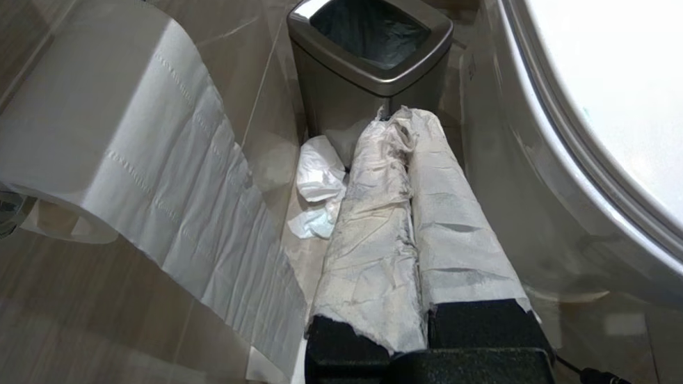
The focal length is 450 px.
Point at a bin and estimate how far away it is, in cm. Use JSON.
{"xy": [371, 37], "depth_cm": 78.0}
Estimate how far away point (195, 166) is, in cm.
24.2
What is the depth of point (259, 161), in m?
0.65
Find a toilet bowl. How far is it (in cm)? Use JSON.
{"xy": [633, 61], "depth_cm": 40.3}
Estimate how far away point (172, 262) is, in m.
0.23
